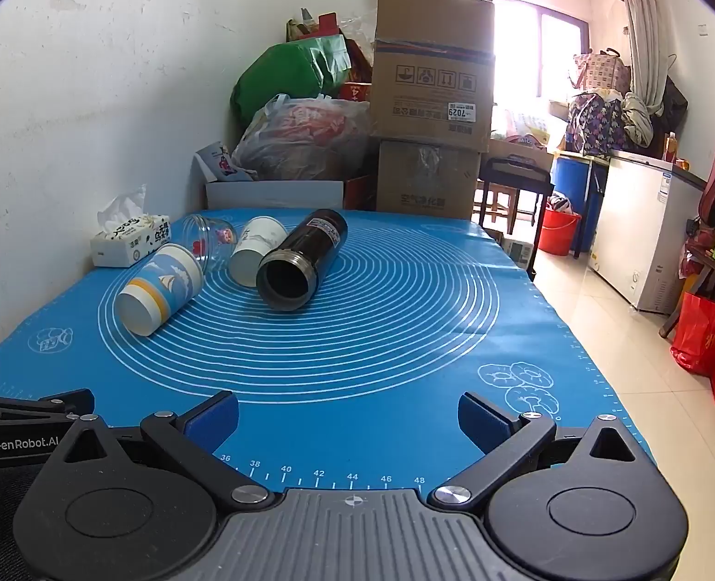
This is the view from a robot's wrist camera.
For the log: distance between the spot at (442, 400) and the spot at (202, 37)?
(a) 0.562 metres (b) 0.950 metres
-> (b)
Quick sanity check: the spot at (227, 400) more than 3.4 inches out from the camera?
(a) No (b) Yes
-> (b)
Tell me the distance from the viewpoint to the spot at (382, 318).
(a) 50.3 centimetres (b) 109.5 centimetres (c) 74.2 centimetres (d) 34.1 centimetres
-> (d)
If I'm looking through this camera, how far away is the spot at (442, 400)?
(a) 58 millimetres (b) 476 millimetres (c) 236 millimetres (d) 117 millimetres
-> (c)
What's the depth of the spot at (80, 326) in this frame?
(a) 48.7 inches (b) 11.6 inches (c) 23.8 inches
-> (b)
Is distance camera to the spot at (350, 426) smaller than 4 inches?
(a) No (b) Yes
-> (a)
